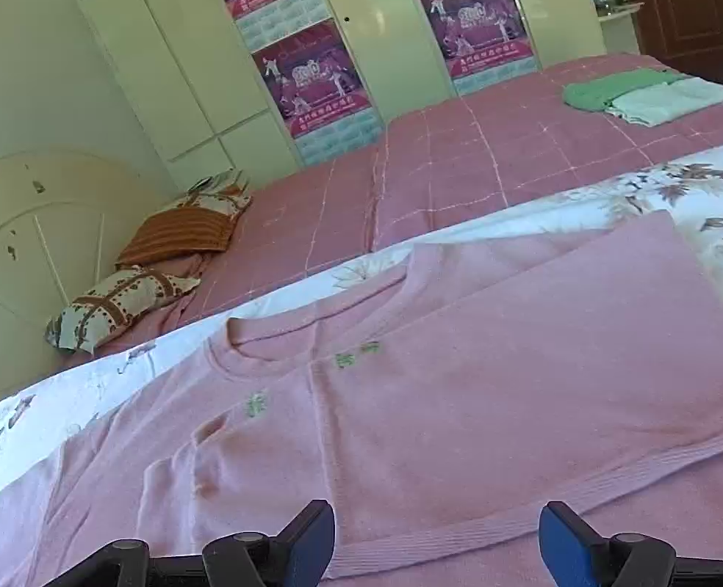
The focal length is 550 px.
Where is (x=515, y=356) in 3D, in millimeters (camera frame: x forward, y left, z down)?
(288, -83, 33)

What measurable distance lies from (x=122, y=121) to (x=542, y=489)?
95.17 inches

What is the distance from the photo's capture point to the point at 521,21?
210.5cm

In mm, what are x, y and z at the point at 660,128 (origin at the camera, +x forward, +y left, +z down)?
(1021, -621, -380)

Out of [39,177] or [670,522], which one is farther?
[39,177]

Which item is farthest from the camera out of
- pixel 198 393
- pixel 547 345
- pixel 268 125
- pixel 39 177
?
pixel 268 125

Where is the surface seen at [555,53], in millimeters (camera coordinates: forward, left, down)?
(2161, -806, -1090)

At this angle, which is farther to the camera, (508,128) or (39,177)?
(39,177)

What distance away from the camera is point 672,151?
0.92m

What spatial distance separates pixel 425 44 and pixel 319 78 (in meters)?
0.47

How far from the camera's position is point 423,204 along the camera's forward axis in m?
1.13

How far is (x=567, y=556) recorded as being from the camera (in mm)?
92

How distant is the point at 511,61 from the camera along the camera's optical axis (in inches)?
86.39

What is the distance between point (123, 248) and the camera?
1.85 meters

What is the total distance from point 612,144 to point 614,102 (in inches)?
10.12

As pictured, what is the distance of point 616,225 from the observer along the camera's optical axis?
0.35 m

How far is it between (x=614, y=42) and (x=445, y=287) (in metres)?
2.59

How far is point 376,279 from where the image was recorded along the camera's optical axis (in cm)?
42.1

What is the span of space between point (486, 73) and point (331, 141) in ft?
2.41

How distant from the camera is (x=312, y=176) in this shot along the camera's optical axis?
188.9cm

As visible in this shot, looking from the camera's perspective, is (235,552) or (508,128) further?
(508,128)

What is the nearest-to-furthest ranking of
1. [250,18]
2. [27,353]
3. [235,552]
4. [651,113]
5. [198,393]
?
1. [235,552]
2. [198,393]
3. [651,113]
4. [27,353]
5. [250,18]

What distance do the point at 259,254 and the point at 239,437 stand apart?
1.16 meters
